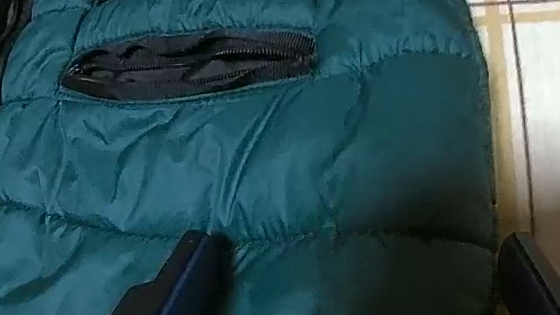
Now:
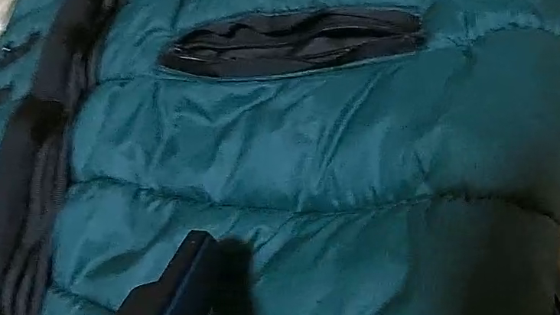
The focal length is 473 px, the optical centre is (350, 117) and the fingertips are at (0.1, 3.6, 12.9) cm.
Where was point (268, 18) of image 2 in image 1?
[164, 39]
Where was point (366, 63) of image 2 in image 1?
[262, 87]
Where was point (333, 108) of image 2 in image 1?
[233, 135]
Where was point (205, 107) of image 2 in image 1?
[103, 131]
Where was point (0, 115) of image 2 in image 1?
out of view
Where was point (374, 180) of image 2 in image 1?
[281, 211]
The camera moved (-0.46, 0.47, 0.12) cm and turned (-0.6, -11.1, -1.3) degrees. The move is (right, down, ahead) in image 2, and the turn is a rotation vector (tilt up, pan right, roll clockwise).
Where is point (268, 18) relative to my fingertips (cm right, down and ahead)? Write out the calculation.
Match in image 1: (164, 39)
Lens distortion: too large to triangulate
Estimated depth ≈ 16.3 cm
Right of the camera = (x - centre x) × depth / focal length = (268 - 350) × 16.3 / 473 = -2.8 cm
Down from the camera = (y - centre y) × depth / focal length = (18 - 117) × 16.3 / 473 = -3.4 cm
Offset = (right, down, depth) - fingertips = (-2.8, -3.4, 16.3) - (0.1, 3.6, 12.9) = (-2.9, -7.0, 3.4) cm
If I closed now, would that point be between the fingertips? no
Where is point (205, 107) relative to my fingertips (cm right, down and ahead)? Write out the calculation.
Match in image 1: (103, 131)
Lens distortion: too large to triangulate
Estimated depth ≈ 15.7 cm
Right of the camera ≈ -5.0 cm
Down from the camera ≈ -0.4 cm
Offset = (right, down, depth) - fingertips = (-5.0, -0.4, 15.7) - (0.1, 3.6, 12.9) = (-5.1, -4.0, 2.8) cm
If I closed now, would that point be between the fingertips? no
